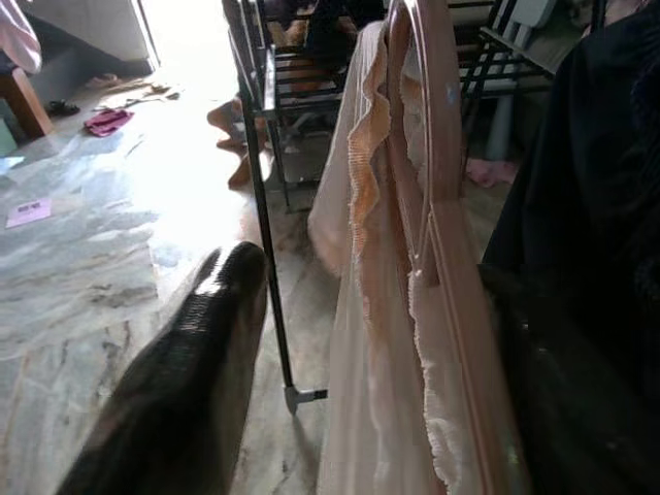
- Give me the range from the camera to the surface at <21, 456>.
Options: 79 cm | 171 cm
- 79 cm
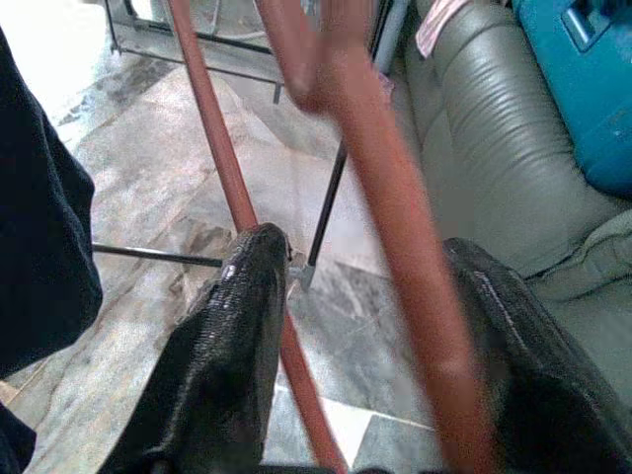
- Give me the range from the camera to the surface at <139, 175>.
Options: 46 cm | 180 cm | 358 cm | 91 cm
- 91 cm
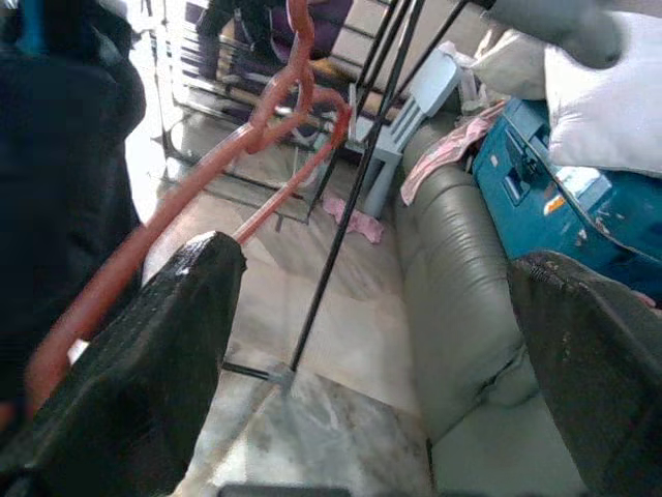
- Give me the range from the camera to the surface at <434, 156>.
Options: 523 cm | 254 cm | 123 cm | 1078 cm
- 123 cm
